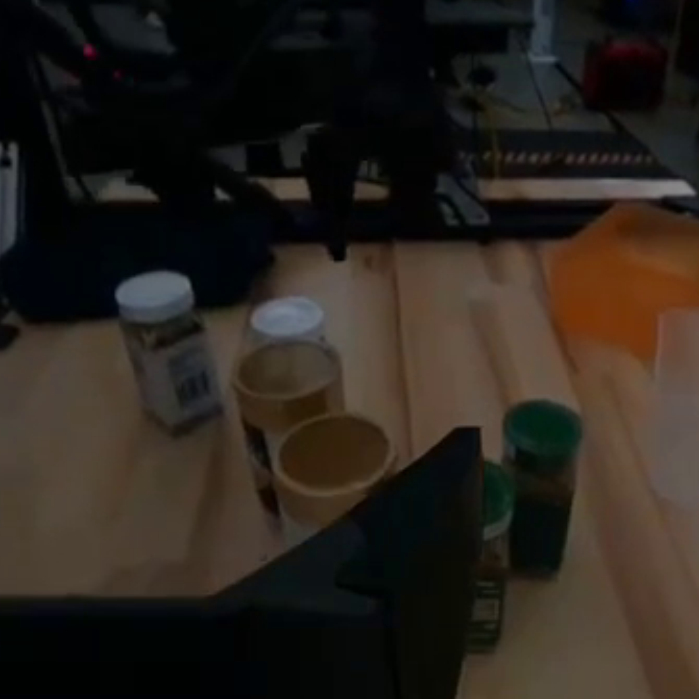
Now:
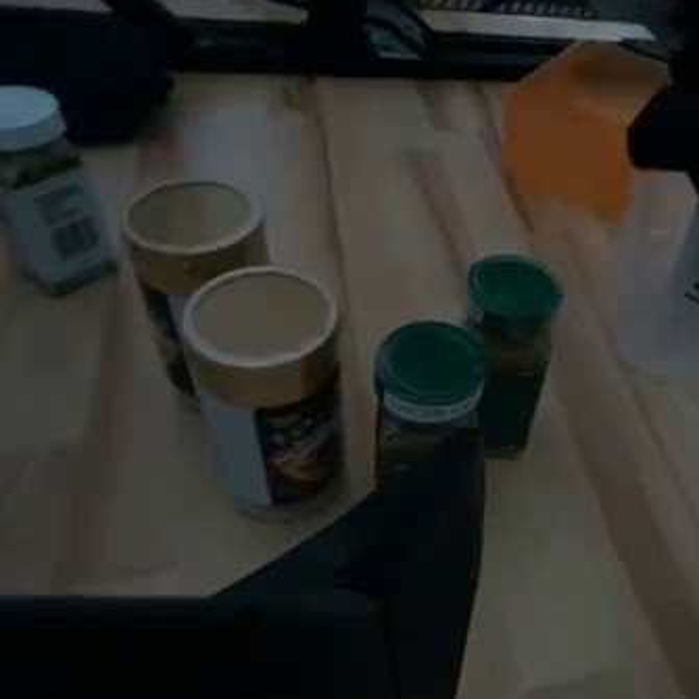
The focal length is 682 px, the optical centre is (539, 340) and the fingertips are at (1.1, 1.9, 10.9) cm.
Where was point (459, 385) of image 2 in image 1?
[491, 511]
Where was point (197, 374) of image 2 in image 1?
[281, 499]
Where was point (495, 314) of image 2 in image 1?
[527, 451]
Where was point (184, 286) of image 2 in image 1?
[277, 425]
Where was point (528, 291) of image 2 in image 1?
[553, 432]
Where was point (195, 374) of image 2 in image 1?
[280, 499]
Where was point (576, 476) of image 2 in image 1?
[605, 591]
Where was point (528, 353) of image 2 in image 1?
[555, 486]
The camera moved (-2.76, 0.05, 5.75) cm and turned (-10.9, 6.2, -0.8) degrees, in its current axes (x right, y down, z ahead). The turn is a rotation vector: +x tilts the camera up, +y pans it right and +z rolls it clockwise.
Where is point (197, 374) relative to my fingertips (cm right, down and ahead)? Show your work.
In image 1: (281, 499)
Lens distortion: small
Without the rotation = (281, 499) rotated by (10.9, -6.2, 0.8) degrees = (199, 367)
Parallax in y = 367 - 374 = -7 px, too small to triangulate
Depth by eye ≈ 25.8 cm
Right of the camera ≈ -13.1 cm
Down from the camera ≈ 1.3 cm
Offset = (right, down, depth) - fingertips = (-13.1, 1.3, 25.8) - (1.1, 1.9, 10.9) = (-14.2, -0.6, 14.9) cm
Would the fingertips close on that exact spot? no
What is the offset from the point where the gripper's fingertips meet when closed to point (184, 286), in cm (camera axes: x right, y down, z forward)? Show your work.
In image 1: (277, 425)
Lens distortion: small
Without the rotation = (277, 425) rotated by (10.9, -6.2, 0.8) degrees = (189, 291)
Parallax in x = 189 - 184 = 5 px, too small to triangulate
Depth by eye ≈ 29.0 cm
Right of the camera = (x - centre x) * depth / focal length = (184 - 539) * 29.0 / 682 = -15.1 cm
Down from the camera = (y - centre y) * depth / focal length = (286 - 340) * 29.0 / 682 = -2.3 cm
Offset = (right, down, depth) - fingertips = (-15.1, -2.3, 29.0) - (1.1, 1.9, 10.9) = (-16.2, -4.2, 18.1) cm
Would the fingertips close on that exact spot? no
